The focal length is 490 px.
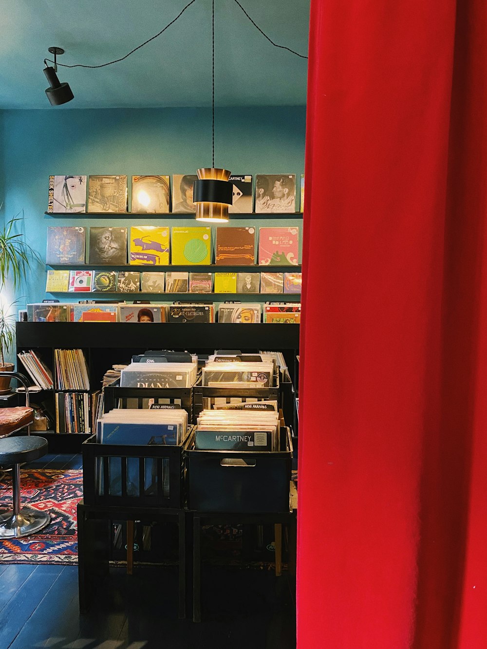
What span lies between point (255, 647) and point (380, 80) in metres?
1.85

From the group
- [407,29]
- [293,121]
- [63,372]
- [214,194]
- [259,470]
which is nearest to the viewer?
[407,29]

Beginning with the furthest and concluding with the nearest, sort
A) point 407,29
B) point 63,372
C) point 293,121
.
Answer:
1. point 293,121
2. point 63,372
3. point 407,29

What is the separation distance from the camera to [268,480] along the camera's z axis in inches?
69.8

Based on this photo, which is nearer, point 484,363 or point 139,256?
point 484,363

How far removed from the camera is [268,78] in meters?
4.11

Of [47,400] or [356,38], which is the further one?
[47,400]

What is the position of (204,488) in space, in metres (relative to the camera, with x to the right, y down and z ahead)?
(-0.14, 0.60, 1.79)

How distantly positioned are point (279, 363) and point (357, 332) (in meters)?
2.44

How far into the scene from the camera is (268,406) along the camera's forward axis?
1977mm

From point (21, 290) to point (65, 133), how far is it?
1.61m

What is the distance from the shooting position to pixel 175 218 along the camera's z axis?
4.85 m

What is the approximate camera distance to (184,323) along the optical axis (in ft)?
13.1

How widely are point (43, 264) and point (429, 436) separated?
4928 millimetres

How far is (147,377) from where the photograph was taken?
2.22m

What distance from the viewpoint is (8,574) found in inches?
88.1

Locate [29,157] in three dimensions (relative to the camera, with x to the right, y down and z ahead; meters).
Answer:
(-2.12, -1.66, 4.86)

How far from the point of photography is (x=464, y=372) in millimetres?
637

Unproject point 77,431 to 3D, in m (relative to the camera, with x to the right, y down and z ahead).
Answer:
(-1.37, 0.89, 4.07)

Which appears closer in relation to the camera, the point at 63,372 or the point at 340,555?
the point at 340,555

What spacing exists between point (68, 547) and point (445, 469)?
2.39m

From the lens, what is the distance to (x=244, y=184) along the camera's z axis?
188 inches

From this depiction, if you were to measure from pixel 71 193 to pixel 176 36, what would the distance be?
1999 millimetres
